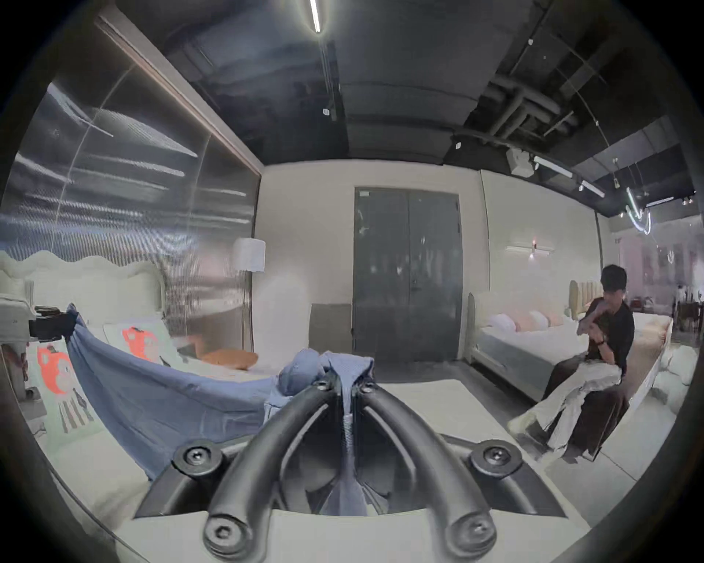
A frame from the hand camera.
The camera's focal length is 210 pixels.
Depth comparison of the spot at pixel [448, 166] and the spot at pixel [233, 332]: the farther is the spot at pixel [448, 166].
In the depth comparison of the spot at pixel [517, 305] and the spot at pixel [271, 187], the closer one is the spot at pixel [517, 305].
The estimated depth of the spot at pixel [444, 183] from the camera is 2.56 m.
